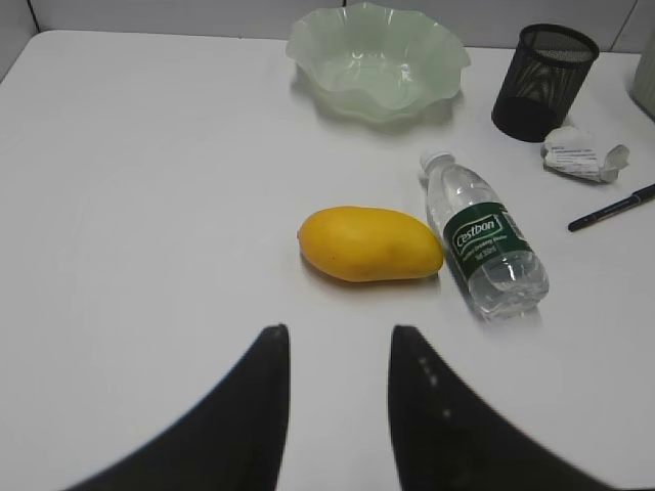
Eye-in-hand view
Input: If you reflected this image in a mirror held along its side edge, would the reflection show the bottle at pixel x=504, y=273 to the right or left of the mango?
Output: left
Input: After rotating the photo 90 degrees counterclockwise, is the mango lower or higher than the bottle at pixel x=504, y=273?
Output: lower
